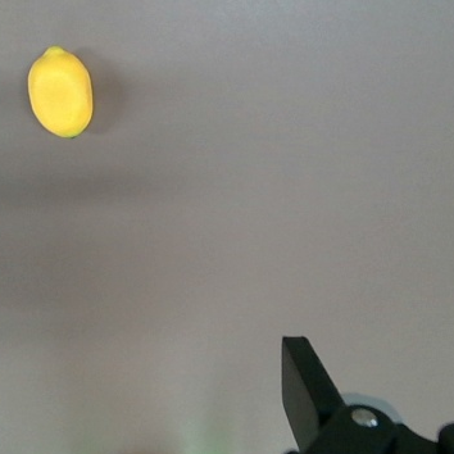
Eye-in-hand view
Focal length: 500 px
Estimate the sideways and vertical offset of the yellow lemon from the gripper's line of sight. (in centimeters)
9.1 centimeters to the left, then 11.0 centimeters up

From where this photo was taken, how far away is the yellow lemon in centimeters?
47.1 centimeters

